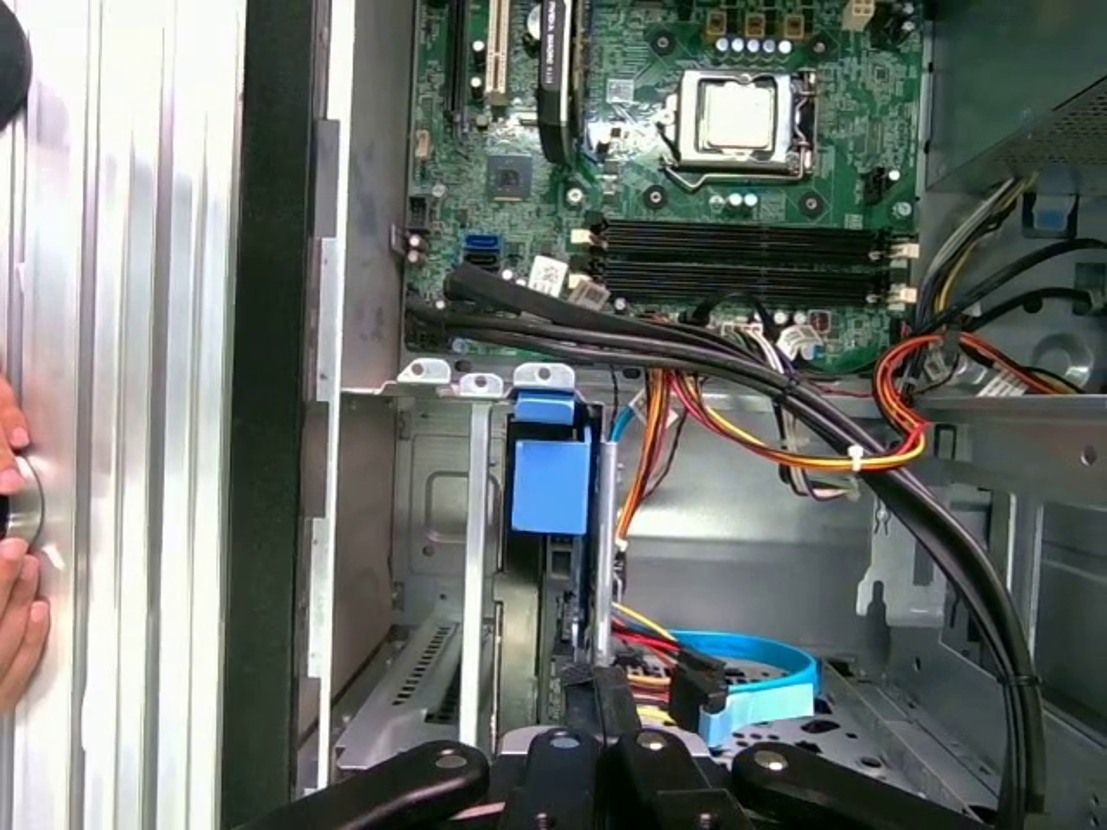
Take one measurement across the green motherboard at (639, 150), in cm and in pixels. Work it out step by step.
Physical size ≈ 24.6 cm
Endpoints: (412, 150), (917, 150)
Size in pixels = 917 - 412 = 505 px
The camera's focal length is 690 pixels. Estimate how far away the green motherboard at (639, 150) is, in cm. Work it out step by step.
Distance = focal length × physical size / size in pixels = 690 × 24.6 / 505 = 33.6 cm
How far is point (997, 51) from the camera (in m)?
0.283
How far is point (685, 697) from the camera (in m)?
0.161
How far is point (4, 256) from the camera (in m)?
0.362
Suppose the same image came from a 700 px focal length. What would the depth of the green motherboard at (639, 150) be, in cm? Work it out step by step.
Distance = focal length × physical size / size in pixels = 700 × 24.6 / 505 = 34.1 cm
